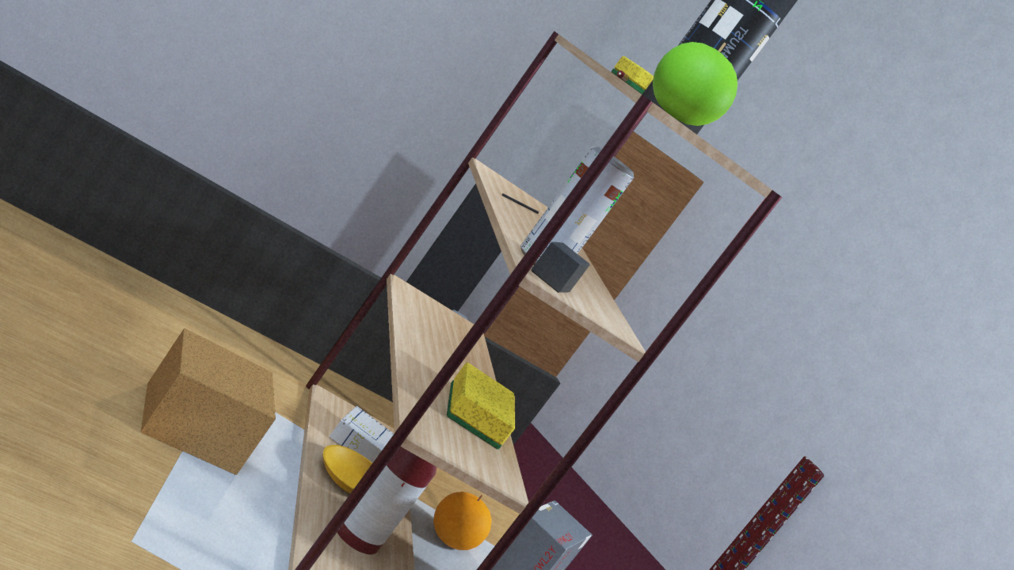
The image puts the bottle located at 386,502 at a depth of 1.25 metres.
The block located at 560,267 and the sponge located at 482,405 are 0.21 metres apart.
Measured from the camera, the farther of pixel 427,495 and the sponge located at 482,405 is pixel 427,495.
The image puts pixel 4,133 at a depth of 1.46 metres.
The box located at 209,402 appears at a camera distance of 1.22 metres.
From the lens, the block located at 560,267 is about 1.08 metres away.
